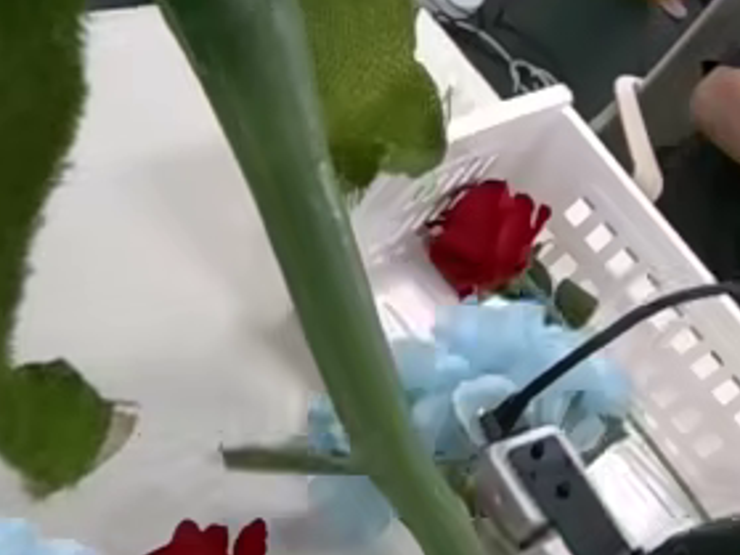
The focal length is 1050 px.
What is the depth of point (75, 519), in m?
0.46
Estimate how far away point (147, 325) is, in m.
0.55
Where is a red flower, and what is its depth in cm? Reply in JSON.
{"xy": [484, 237], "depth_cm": 70.6}
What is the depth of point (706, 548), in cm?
34.0
